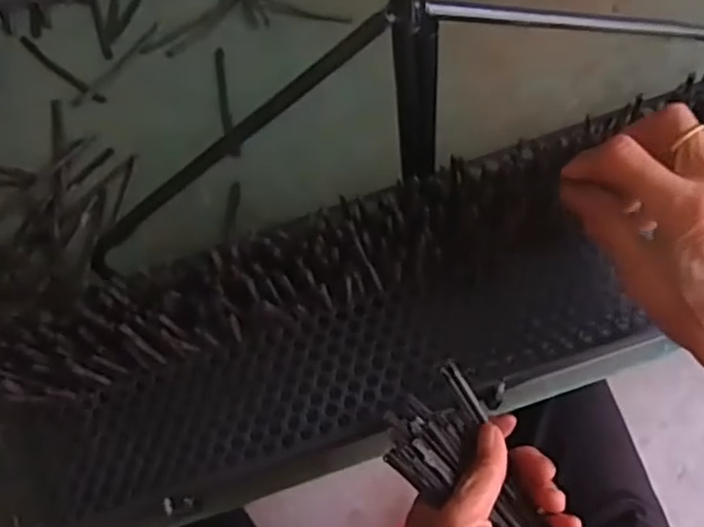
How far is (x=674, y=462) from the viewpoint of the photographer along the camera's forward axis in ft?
3.406

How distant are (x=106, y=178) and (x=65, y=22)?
0.150 m

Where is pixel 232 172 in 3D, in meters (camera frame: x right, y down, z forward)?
(-0.093, -0.070, 0.564)

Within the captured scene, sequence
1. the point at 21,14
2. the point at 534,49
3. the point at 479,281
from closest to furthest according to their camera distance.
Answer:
the point at 479,281 < the point at 534,49 < the point at 21,14

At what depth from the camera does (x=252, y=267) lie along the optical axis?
0.415 meters

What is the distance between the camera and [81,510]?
420 millimetres

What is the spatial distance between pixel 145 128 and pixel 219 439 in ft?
0.917

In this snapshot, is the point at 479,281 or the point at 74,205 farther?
the point at 74,205

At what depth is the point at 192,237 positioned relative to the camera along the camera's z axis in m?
0.547

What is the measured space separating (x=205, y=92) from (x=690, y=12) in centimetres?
39.7

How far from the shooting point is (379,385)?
419 mm

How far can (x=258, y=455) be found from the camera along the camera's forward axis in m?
0.414

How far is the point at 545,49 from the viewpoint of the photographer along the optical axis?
545 mm

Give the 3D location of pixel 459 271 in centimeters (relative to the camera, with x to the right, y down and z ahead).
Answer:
(6.6, 0.6, 42.5)

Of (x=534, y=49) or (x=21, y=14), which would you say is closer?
(x=534, y=49)

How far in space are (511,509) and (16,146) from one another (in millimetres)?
469

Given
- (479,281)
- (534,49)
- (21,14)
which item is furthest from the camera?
(21,14)

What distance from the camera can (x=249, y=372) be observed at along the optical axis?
16.90 inches

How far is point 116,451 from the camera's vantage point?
0.428 metres

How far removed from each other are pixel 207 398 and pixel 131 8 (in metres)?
0.361

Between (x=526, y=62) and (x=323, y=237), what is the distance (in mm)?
247

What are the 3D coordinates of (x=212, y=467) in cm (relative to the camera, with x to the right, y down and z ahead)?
(-8.4, 12.4, 42.0)
